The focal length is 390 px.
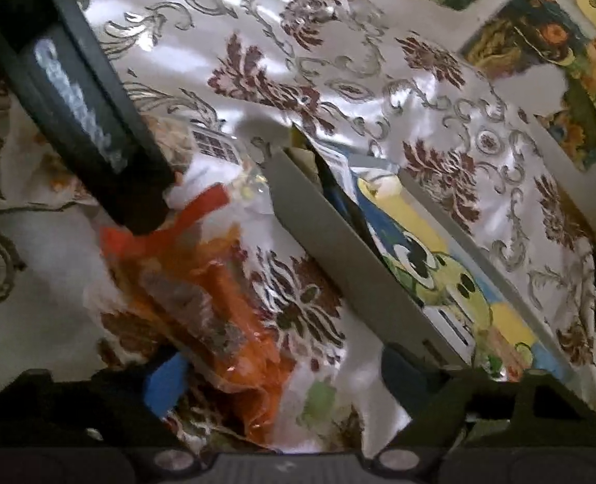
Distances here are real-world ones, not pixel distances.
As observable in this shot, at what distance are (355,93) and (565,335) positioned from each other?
0.510m

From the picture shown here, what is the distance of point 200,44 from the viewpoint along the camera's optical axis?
12.38 inches

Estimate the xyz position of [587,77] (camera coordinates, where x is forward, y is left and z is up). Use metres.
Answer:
(0.818, -0.858, 0.494)

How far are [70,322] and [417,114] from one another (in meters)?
0.579

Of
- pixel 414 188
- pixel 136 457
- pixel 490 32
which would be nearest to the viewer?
pixel 136 457

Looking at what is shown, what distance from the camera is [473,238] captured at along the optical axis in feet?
1.745

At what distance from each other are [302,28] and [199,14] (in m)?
0.329

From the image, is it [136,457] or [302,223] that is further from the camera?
[302,223]

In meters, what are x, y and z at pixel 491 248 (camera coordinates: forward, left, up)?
(0.532, -0.293, -0.008)

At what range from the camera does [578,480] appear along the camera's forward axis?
4.1cm

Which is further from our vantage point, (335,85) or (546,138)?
(546,138)

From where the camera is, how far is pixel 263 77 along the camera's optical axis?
415 mm

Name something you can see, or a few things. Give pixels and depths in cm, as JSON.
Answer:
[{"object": "tray", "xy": [334, 249], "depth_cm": 24.2}]

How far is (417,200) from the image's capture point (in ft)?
1.482

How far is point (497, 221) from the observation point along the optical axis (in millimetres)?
562

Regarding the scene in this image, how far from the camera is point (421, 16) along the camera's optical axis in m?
0.979

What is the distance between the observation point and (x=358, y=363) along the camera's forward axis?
0.219m

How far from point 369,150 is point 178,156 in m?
0.341
